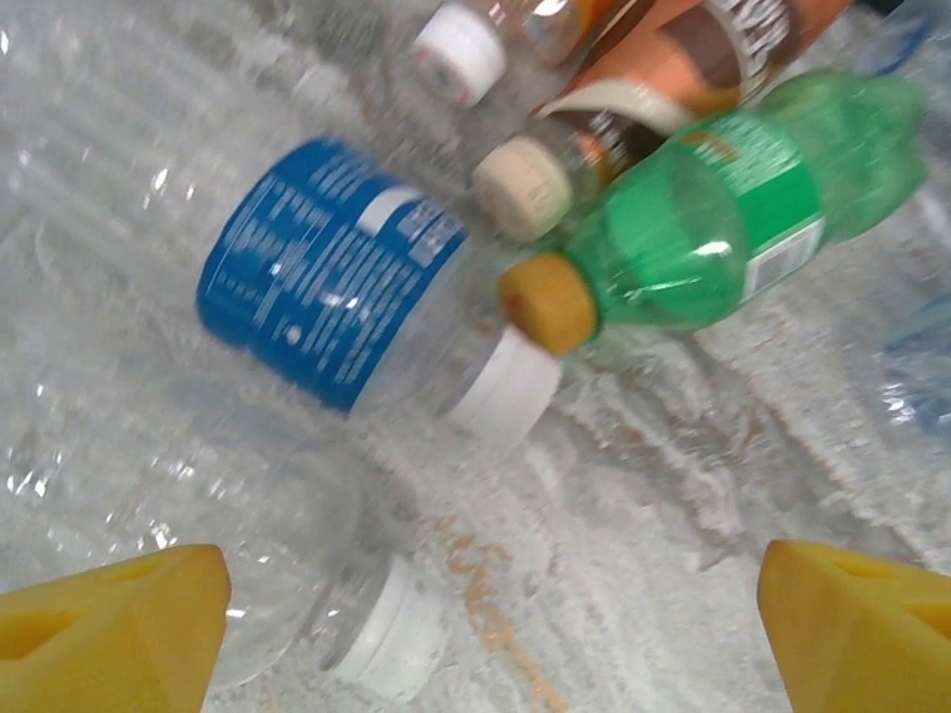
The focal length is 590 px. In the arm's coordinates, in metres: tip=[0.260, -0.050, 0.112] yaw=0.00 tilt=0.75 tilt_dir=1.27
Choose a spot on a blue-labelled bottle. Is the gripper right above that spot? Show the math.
Blue-labelled bottle: at (335, 282)
Going straight down, the gripper lands at: (408, 545)
Error right in the picture: about -0.027 m
Error up in the picture: about 0.061 m
Picture right, in the arm's axes = (cos(yaw), sin(yaw)) = (cos(0.00), sin(0.00)) = (1.000, 0.000)
Picture up, in the arm's axes = (-sin(yaw), cos(yaw)) = (0.000, 1.000)
Move = error right * picture right + error up * picture up = -0.027 * (1.000, 0.000) + 0.061 * (0.000, 1.000) = (-0.027, 0.061) m
New position = tip + move = (0.260, -0.050) + (-0.027, 0.061) = (0.233, 0.011) m
Length of the move = sqrt((-0.027)^2 + 0.061^2) = 0.067 m
Lined up (within 0.02 m)? 0.067 >= 0.02, so no
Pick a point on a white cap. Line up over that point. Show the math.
White cap: at (394, 636)
Going straight down, the gripper lands at: (408, 545)
Error right in the picture: about -0.009 m
Error up in the picture: about -0.017 m
Picture right, in the arm's axes = (cos(yaw), sin(yaw)) = (cos(0.00), sin(0.00)) = (1.000, 0.000)
Picture up, in the arm's axes = (-sin(yaw), cos(yaw)) = (0.000, 1.000)
Move = error right * picture right + error up * picture up = -0.009 * (1.000, 0.000) + (-0.017) * (0.000, 1.000) = (-0.009, -0.017) m
New position = tip + move = (0.260, -0.050) + (-0.009, -0.017) = (0.251, -0.067) m
Length of the move = sqrt((-0.009)^2 + (-0.017)^2) = 0.019 m
Lined up before the move (within 0.02 m)? 0.019 < 0.02, so yes
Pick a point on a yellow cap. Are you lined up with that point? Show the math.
Yellow cap: at (550, 303)
Going straight down, the gripper lands at: (408, 545)
Error right in the picture: about 0.032 m
Error up in the picture: about 0.068 m
Picture right, in the arm's axes = (cos(yaw), sin(yaw)) = (cos(0.00), sin(0.00)) = (1.000, 0.000)
Picture up, in the arm's axes = (-sin(yaw), cos(yaw)) = (0.000, 1.000)
Move = error right * picture right + error up * picture up = 0.032 * (1.000, 0.000) + 0.068 * (0.000, 1.000) = (0.032, 0.068) m
New position = tip + move = (0.260, -0.050) + (0.032, 0.068) = (0.292, 0.018) m
Length of the move = sqrt(0.032^2 + 0.068^2) = 0.075 m
Lined up (within 0.02 m)? 0.075 >= 0.02, so no
